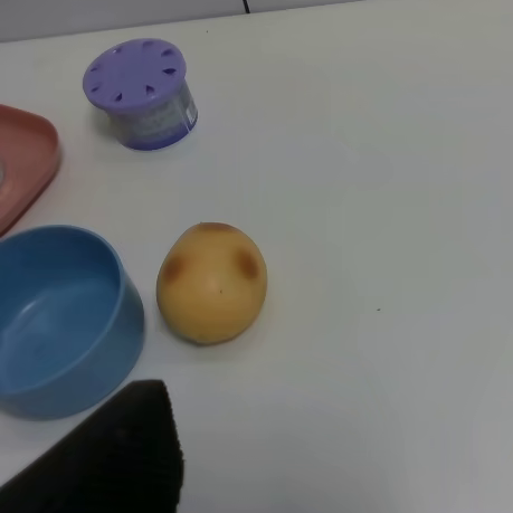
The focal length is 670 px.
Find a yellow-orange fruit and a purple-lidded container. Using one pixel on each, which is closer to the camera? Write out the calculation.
Yellow-orange fruit: at (214, 282), depth: about 38.4 cm
Purple-lidded container: at (140, 92), depth: about 49.3 cm
Compare the depths: 38.4 < 49.3
Closer to the camera: yellow-orange fruit
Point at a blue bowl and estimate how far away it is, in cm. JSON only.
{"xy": [55, 321], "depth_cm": 44.6}
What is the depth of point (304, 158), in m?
0.521
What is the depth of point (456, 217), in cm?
47.3
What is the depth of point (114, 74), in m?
0.504
